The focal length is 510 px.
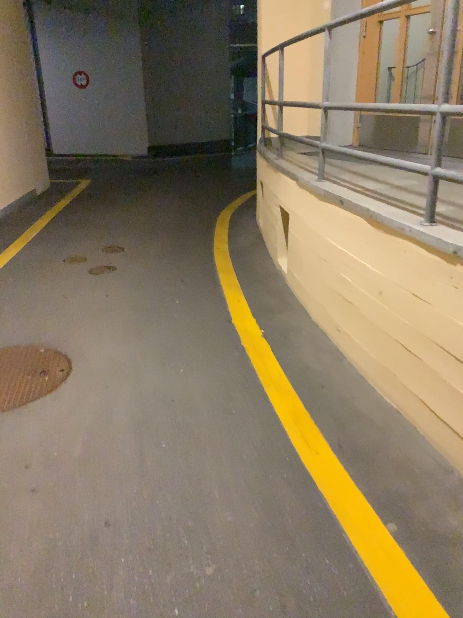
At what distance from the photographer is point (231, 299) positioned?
3.56m

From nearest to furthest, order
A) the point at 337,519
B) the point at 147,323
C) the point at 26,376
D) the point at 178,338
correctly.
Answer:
the point at 337,519 → the point at 26,376 → the point at 178,338 → the point at 147,323

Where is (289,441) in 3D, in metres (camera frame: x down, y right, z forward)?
(0.64, 0.27, 2.34)

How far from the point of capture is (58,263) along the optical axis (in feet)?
15.7

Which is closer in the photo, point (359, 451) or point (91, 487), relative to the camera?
point (91, 487)

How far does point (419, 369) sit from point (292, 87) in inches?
116

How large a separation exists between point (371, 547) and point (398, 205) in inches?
63.3

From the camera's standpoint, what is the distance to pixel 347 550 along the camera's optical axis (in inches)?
69.6

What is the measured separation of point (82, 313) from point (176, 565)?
235 centimetres

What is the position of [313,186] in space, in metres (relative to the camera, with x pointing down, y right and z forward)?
(-0.77, 0.55, 3.38)

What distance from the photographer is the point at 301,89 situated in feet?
13.9

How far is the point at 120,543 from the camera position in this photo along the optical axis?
1.82 metres

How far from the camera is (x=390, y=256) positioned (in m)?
2.44

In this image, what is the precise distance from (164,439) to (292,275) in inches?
81.1

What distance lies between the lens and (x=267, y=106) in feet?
15.2

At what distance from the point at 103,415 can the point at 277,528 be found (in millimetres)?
1098

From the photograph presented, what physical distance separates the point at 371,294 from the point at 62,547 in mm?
1824

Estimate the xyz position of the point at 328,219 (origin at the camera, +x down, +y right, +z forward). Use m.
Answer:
(-0.51, 0.61, 3.18)

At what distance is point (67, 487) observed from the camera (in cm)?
209

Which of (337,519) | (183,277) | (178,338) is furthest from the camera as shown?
(183,277)

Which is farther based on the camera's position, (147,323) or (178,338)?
(147,323)

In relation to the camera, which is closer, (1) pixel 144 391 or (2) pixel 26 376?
(1) pixel 144 391

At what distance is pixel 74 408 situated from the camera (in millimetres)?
2635
